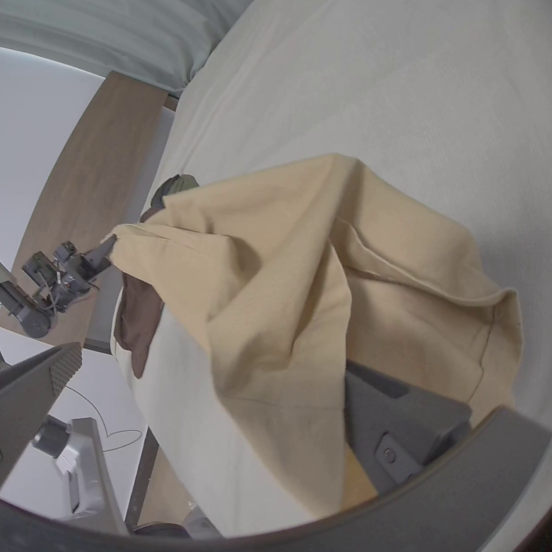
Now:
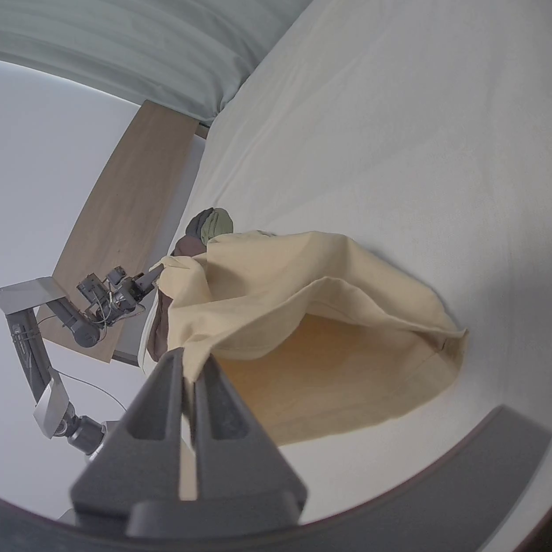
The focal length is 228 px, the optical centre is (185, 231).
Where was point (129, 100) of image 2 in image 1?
[94, 72]
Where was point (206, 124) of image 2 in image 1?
[175, 95]
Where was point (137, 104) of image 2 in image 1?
[101, 76]
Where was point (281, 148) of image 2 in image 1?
[252, 99]
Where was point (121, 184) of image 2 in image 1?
[84, 160]
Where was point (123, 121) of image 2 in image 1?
[87, 94]
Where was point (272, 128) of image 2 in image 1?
[242, 82]
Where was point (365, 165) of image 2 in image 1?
[354, 93]
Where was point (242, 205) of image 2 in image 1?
[210, 165]
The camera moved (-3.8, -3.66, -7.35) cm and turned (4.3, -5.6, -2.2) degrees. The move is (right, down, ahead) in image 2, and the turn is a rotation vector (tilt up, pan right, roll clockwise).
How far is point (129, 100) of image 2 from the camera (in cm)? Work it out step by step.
Match in image 1: (94, 72)
Lens distortion: too large to triangulate
Estimated depth ≈ 138.5 cm
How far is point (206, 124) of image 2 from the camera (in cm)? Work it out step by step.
Match in image 1: (175, 95)
Lens distortion: too large to triangulate
Estimated depth ≈ 142.6 cm
